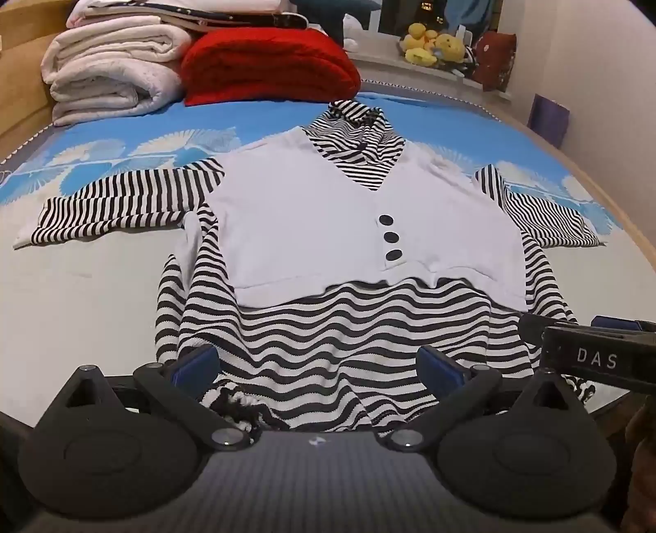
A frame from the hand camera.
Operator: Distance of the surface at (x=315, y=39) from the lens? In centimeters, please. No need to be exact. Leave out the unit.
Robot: 76
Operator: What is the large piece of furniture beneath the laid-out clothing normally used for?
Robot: It is normally used for sleeping or resting on.
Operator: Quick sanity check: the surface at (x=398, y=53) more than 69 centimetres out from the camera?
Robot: yes
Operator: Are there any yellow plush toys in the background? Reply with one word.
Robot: Yes
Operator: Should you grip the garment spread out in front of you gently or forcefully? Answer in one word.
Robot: Gently
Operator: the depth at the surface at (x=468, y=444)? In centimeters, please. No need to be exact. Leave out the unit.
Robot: 5
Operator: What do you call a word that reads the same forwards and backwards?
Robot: A palindrome
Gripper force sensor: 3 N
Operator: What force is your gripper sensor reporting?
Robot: The gripper force sensor reports 3 N.
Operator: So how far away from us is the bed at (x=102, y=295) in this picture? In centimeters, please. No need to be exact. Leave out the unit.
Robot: 29
